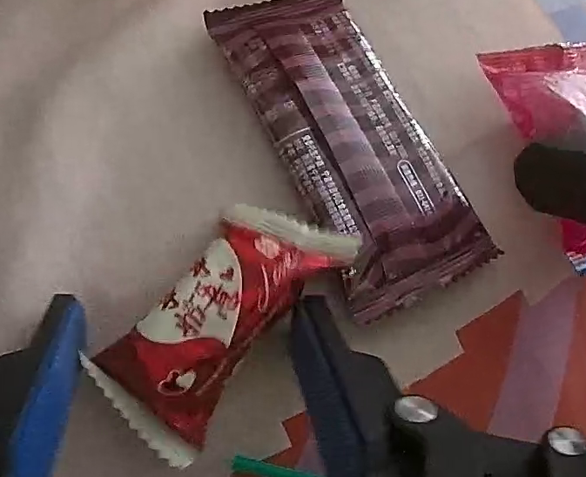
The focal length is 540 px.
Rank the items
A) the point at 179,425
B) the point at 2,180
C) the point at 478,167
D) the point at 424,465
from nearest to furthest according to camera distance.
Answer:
the point at 424,465, the point at 179,425, the point at 2,180, the point at 478,167

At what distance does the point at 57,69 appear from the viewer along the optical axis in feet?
0.453

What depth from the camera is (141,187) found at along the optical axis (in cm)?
13.3

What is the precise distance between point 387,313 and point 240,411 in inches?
1.66

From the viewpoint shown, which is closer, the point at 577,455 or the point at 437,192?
the point at 577,455

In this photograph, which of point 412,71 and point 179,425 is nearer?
point 179,425

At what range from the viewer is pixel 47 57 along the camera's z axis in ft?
0.456

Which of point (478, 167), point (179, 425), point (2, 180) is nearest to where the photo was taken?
point (179, 425)

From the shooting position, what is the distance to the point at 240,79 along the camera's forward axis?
5.70 inches

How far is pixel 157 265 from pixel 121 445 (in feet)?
0.148

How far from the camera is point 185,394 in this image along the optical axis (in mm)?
106

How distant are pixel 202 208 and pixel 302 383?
5.1cm

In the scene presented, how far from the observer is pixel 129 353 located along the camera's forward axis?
0.106 metres

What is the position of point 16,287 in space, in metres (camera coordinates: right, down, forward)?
(-0.067, 0.014, 0.120)

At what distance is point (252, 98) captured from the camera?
142 mm

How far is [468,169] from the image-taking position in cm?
15.3

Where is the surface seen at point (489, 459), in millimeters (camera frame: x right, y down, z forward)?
(33, 36, 78)

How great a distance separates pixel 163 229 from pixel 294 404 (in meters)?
0.054

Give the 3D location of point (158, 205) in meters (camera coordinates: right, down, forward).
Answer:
(-0.034, -0.008, 0.133)

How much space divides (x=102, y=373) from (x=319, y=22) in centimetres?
11.4

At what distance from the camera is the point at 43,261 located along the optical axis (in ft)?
0.404

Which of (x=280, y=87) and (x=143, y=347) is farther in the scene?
(x=280, y=87)

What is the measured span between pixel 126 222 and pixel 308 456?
0.074m
